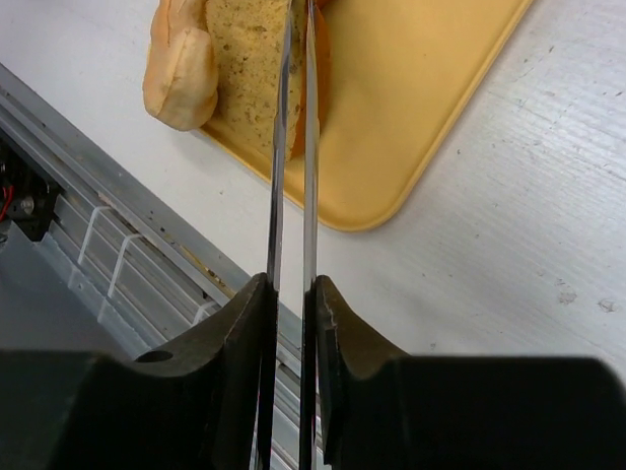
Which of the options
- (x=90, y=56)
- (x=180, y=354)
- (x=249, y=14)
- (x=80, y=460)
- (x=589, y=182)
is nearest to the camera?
(x=80, y=460)

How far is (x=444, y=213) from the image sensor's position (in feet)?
0.68

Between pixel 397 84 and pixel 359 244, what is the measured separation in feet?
0.29

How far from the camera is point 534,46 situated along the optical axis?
18.4 cm

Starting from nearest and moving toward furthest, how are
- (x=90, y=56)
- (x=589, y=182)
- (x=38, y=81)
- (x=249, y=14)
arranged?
(x=589, y=182) → (x=249, y=14) → (x=90, y=56) → (x=38, y=81)

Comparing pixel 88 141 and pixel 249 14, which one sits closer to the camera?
pixel 249 14

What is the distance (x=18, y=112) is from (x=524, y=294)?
20.40 inches

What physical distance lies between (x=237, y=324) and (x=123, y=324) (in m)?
0.30

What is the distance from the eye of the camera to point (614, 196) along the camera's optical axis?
17.2cm

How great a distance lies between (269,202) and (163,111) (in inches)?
3.25

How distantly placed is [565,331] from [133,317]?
318 mm

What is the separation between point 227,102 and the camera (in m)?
0.23

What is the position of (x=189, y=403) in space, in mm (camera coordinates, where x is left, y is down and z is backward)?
(15, 21, -48)

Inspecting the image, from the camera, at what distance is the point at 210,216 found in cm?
28.6

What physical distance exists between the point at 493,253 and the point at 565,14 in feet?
0.36

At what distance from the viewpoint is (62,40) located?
14.37 inches

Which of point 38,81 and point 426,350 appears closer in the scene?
point 426,350

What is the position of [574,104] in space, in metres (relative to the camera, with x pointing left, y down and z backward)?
(-0.117, -0.058, -0.178)

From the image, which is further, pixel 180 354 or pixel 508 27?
pixel 508 27

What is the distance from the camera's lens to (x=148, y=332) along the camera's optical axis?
333mm

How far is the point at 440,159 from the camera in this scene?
20.7 cm

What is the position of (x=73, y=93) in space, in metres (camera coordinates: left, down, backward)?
(0.220, -0.130, -0.361)

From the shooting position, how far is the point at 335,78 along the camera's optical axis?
23.0 cm
